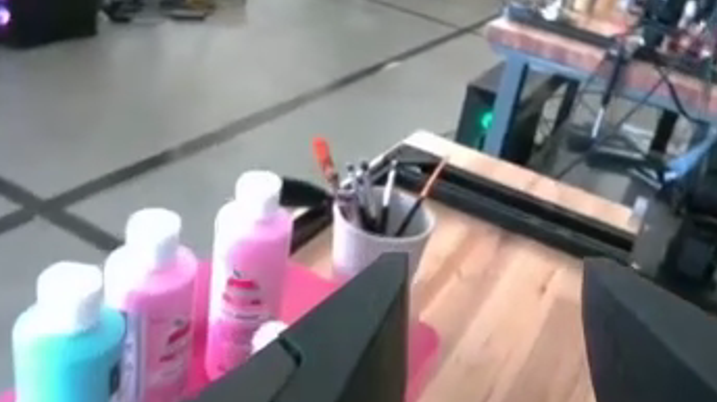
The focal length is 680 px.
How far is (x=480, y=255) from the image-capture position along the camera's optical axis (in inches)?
28.73

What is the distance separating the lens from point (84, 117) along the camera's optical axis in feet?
9.264

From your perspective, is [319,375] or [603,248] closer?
[319,375]

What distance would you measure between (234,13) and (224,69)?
1065mm

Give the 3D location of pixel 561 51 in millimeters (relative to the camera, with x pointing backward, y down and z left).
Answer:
(-1731, -398, -540)

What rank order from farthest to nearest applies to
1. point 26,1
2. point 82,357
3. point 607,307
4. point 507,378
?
point 26,1 > point 507,378 > point 82,357 > point 607,307

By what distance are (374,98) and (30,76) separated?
1580 millimetres

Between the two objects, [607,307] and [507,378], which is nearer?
[607,307]

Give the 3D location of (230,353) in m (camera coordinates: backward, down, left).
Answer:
(-0.488, 0.106, 0.087)

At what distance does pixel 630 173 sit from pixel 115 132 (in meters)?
2.062

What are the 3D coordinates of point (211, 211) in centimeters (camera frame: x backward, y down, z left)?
(-236.2, 3.4, 48.8)

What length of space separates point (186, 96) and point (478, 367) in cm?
283.3

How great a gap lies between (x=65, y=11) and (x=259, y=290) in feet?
11.312

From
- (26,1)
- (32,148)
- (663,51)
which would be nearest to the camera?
(663,51)

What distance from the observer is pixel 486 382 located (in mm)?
555

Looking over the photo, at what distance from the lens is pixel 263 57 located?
3.839 m

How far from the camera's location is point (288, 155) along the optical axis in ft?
9.301

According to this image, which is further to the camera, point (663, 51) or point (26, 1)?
point (26, 1)

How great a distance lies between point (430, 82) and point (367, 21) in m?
1.163

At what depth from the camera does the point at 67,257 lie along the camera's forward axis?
2016 millimetres

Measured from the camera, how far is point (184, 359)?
0.422 metres

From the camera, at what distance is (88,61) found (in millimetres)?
3377

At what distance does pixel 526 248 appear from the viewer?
754mm
